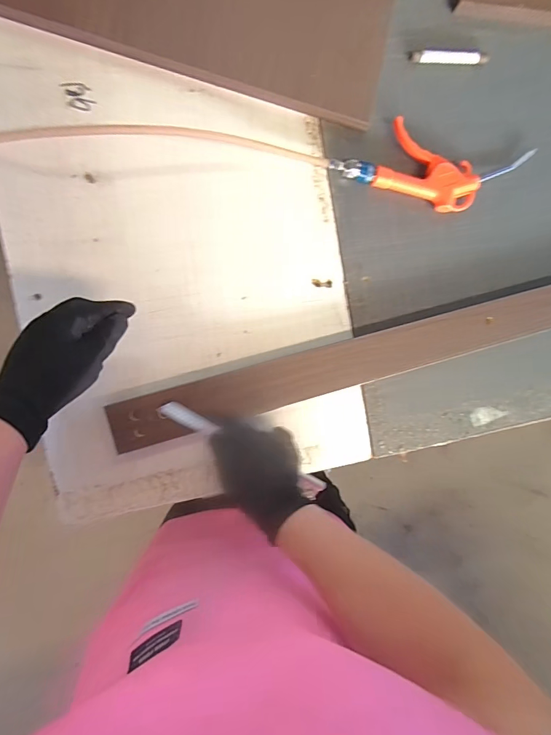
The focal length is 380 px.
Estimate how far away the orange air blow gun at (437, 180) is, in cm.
50.3
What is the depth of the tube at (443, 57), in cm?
51.0
